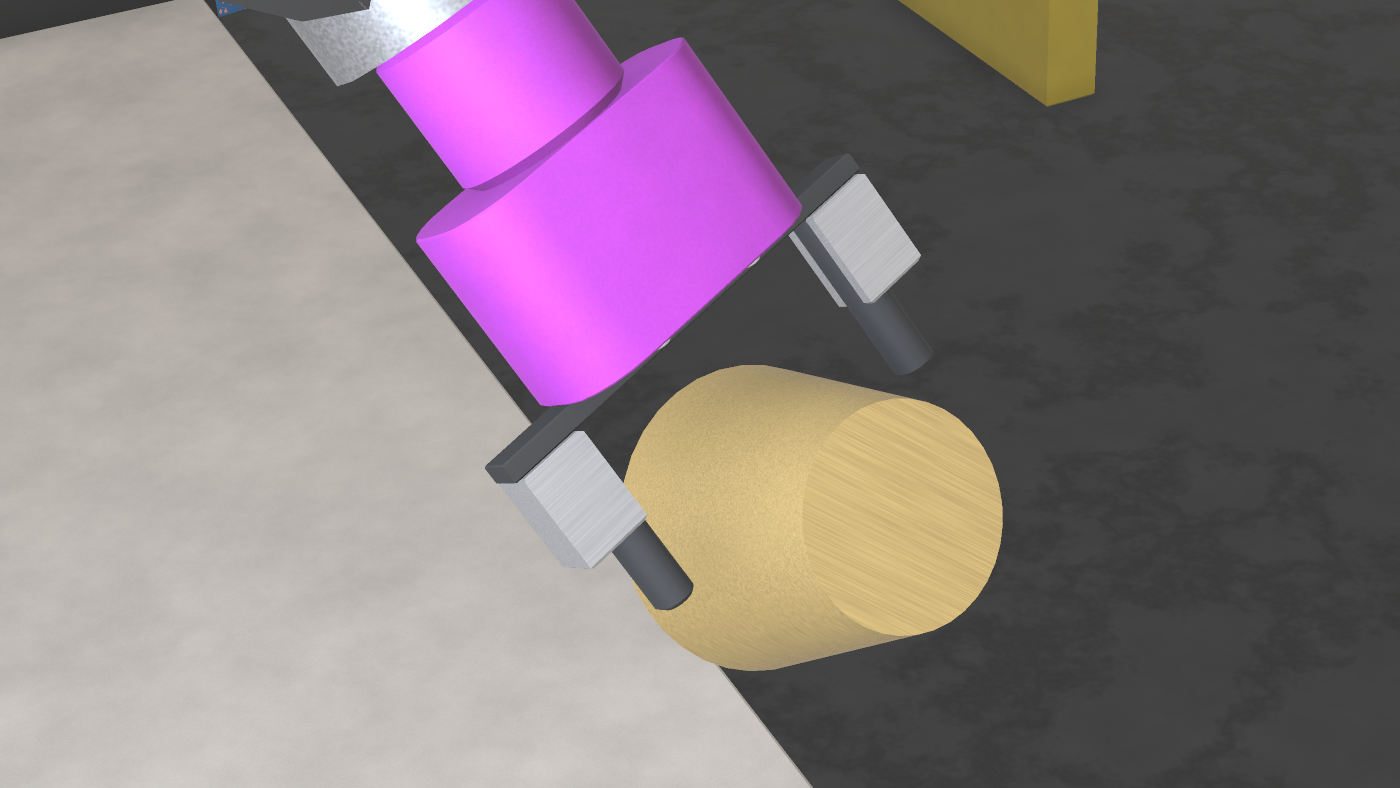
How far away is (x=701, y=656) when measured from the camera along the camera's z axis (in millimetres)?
685

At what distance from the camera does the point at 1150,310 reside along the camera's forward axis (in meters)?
2.834

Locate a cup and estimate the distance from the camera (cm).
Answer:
(812, 515), 61.6 cm

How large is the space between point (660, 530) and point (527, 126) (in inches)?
4.82

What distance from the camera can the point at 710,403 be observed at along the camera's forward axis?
670 millimetres

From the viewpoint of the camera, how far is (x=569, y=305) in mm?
605

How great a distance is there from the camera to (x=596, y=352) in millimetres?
609

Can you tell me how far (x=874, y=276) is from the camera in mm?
664

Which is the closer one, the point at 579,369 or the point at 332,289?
the point at 579,369

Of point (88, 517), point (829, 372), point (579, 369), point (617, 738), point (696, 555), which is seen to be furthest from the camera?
point (829, 372)

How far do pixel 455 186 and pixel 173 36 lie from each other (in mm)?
1409

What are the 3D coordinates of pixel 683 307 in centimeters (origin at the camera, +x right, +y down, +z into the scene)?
(-0.4, -2.2, 61.8)

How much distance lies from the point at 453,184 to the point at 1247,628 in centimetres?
129.0

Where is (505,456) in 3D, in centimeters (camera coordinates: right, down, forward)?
(-4.9, 1.6, 61.9)

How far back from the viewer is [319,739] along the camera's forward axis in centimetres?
111.2

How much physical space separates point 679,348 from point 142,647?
1669 millimetres

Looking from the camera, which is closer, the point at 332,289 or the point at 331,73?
the point at 331,73

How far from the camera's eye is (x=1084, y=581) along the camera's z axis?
2414mm
